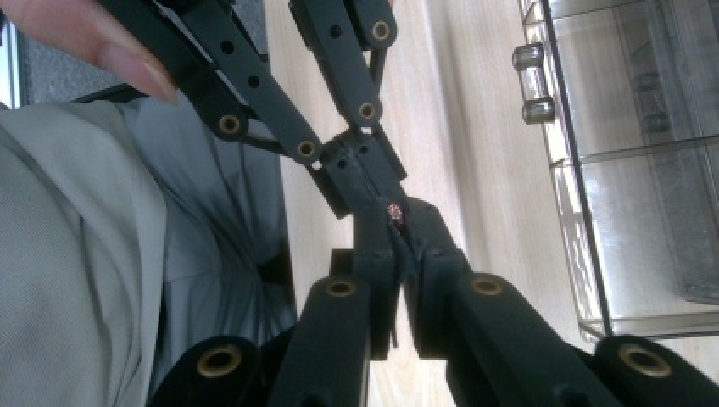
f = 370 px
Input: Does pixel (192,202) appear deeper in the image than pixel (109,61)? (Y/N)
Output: Y
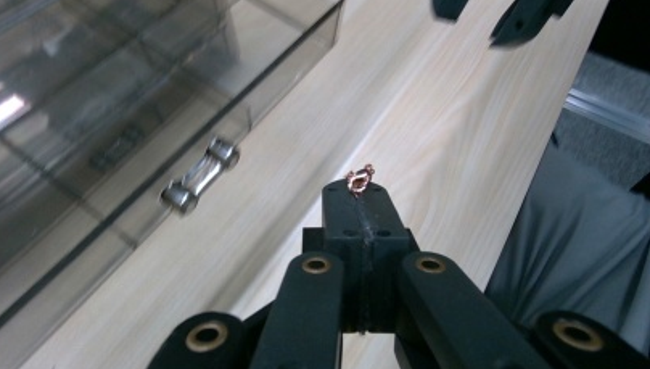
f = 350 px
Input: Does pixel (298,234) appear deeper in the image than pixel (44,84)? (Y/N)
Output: N
